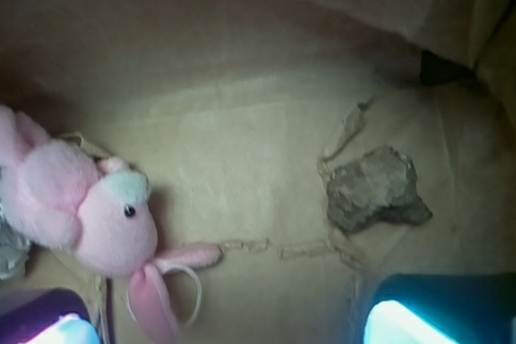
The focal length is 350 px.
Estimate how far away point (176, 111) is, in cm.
16.1
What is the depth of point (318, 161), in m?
0.15
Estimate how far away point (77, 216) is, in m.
0.12
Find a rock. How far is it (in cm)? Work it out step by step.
Pixel: (372, 189)
Edge pixels: (327, 194), (415, 183)
Size in pixels = √((415 − 327)² + (194 − 183)²) = 89 px
True size ≈ 3.0 cm
Distance from the camera = focal length × true size ÷ size in pixels = 350 × 3.0 ÷ 89 = 11.8 cm
